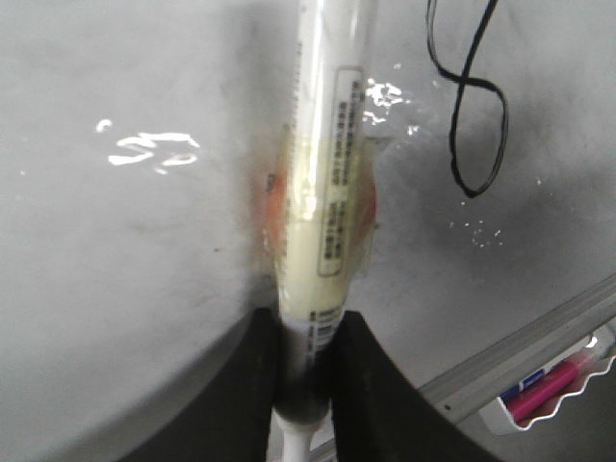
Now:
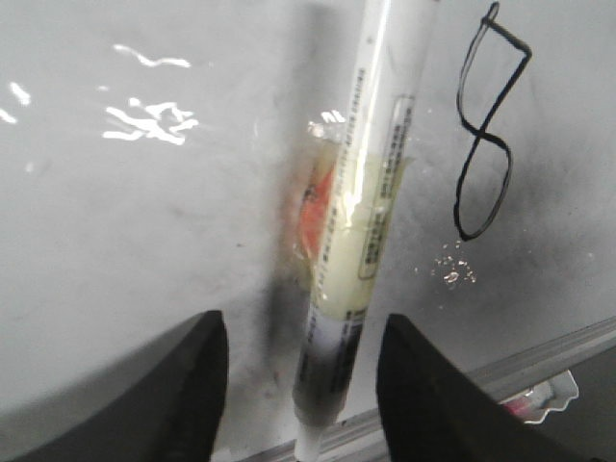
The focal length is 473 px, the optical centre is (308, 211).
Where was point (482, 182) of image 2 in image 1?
[477, 131]
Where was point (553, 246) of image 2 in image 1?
[575, 184]
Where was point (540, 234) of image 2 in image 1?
[557, 174]
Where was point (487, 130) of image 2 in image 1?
[470, 74]
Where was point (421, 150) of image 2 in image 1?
[400, 111]
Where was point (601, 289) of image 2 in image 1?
out of view
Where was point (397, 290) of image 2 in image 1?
[406, 265]
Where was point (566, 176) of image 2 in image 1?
[572, 107]
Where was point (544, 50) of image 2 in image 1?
out of view
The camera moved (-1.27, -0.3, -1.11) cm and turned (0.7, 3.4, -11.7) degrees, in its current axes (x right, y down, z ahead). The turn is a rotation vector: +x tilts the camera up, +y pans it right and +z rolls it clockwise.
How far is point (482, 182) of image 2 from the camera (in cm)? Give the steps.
Same point in image 1: (477, 131)
Lens distortion: small
Corrected for the turn = (477, 131) rotated by (-0.7, -3.4, 11.7) degrees = (458, 171)
Parallax in x = 458 − 482 = -24 px
Pixels from centre = 458 − 308 = 150 px
Depth = (focal length × move right − pixels from centre × move ahead) ÷ parallax = (473 × (-1.27) − 150 × (-1.11)) ÷ (-24) = (-600.71 − (-166.5)) ÷ (-24) = -434.21 ÷ (-24) = 18.1 cm
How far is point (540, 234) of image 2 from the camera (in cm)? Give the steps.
Same point in image 1: (557, 174)
Lens distortion: small
Corrected for the turn = (557, 174) rotated by (-0.7, -3.4, 11.7) degrees = (524, 228)
Parallax in x = 524 − 540 = -16 px
Pixels from centre = 524 − 308 = 216 px
Depth = (focal length × move right − pixels from centre × move ahead) ÷ parallax = (473 × (-1.27) − 216 × (-1.11)) ÷ (-16) = (-600.71 − (-239.76)) ÷ (-16) = -360.95 ÷ (-16) = 22.6 cm
